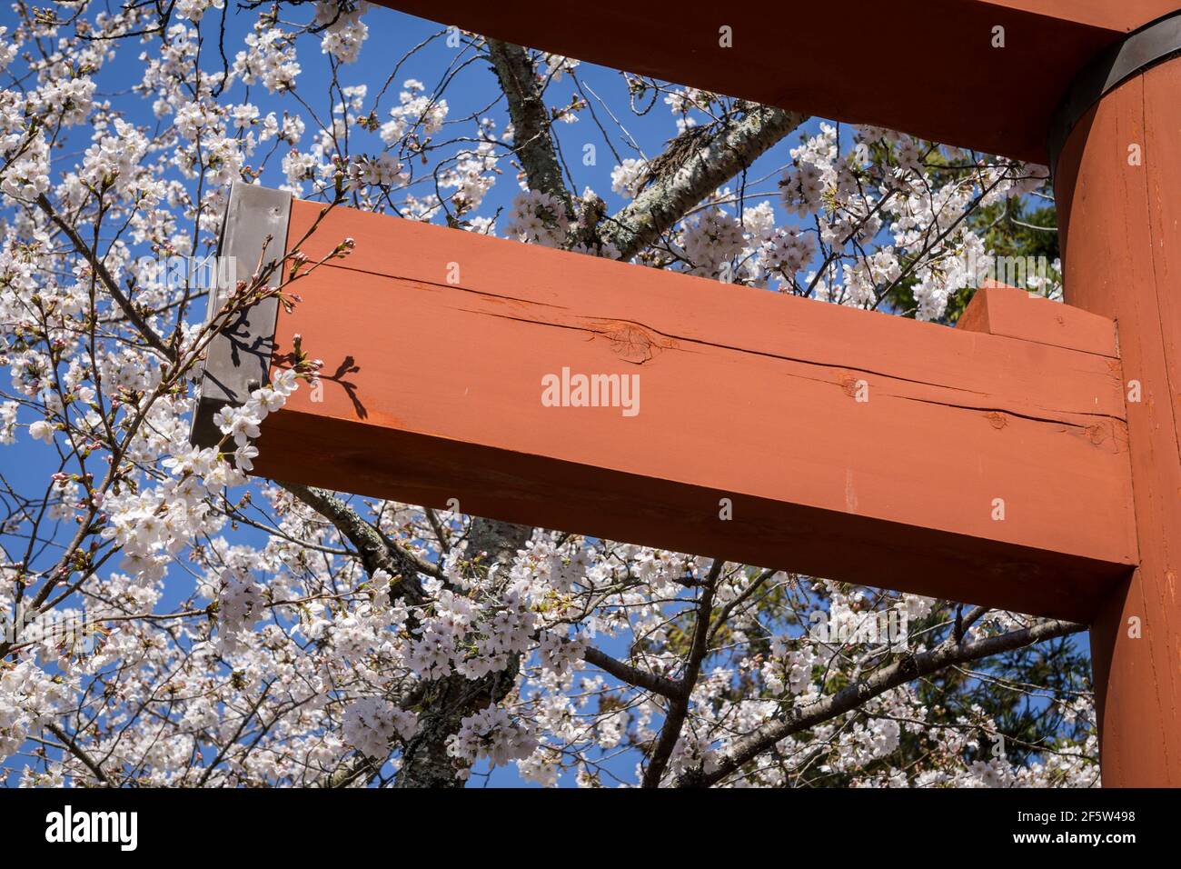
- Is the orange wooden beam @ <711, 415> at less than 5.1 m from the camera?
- Yes.
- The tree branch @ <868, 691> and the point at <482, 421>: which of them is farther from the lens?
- The tree branch @ <868, 691>, by depth.
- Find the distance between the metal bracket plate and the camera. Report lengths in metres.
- I'd estimate 2.12 m.
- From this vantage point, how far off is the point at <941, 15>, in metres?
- I'd say 2.40 m.
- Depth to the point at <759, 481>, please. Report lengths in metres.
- It's about 2.15 m away.
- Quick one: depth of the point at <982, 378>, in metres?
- 2.27 m.
